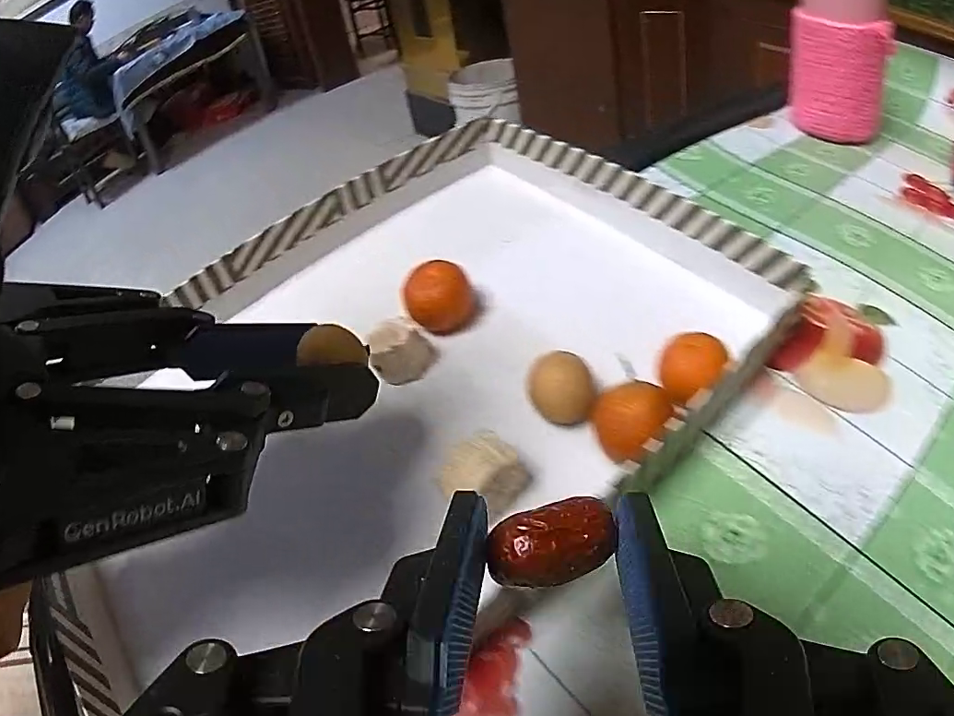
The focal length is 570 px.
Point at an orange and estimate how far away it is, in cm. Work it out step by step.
Pixel: (437, 291)
Edge pixels: (421, 263), (454, 330)
Size in the image = sqrt((454 - 421)**2 + (330 - 263)**2) = 75 px
Real size ~ 3.4 cm
Depth = focal length * real size / size in the image = 570 * 3.4 / 75 = 25.8 cm
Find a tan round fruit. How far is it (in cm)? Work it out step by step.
Pixel: (559, 382)
Edge pixels: (548, 420), (574, 354)
Size in the image = sqrt((574 - 548)**2 + (420 - 354)**2) = 71 px
Real size ~ 2.7 cm
Depth = focal length * real size / size in the image = 570 * 2.7 / 71 = 21.7 cm
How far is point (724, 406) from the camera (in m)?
0.22
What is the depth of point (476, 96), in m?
1.73
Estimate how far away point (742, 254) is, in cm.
24.5
